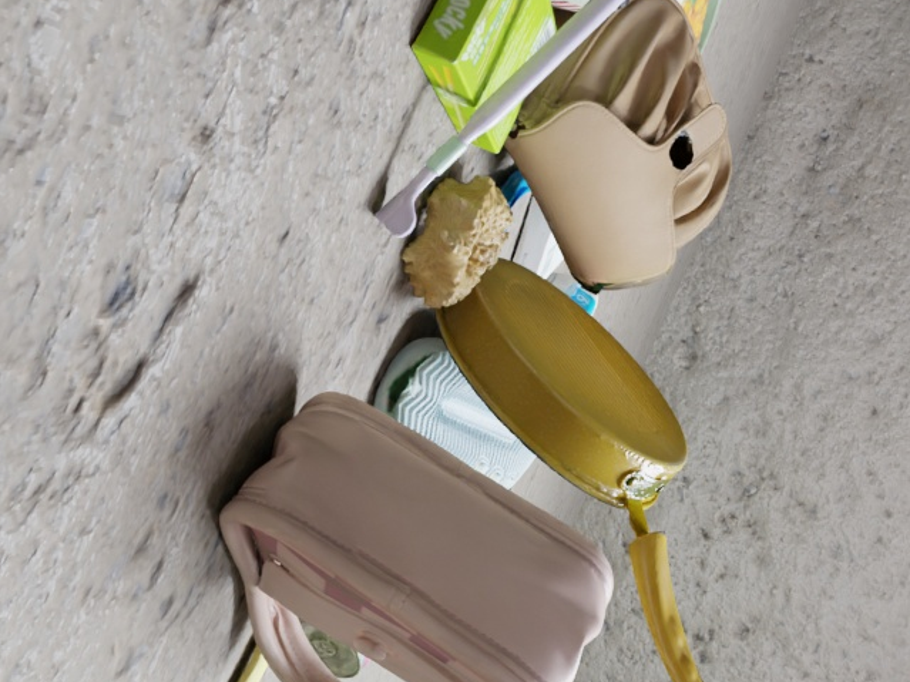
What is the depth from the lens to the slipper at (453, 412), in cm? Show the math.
Edge pixels: (387, 366), (535, 460)
Real size across the line of sight ≈ 12.6 cm
Apparent size = √((535 - 387)² + (460 - 366)²) = 175 px
Focal length ≈ 1310 px
Distance = focal length · real size / apparent size = 1310 · 12.6 / 175 = 94.3 cm
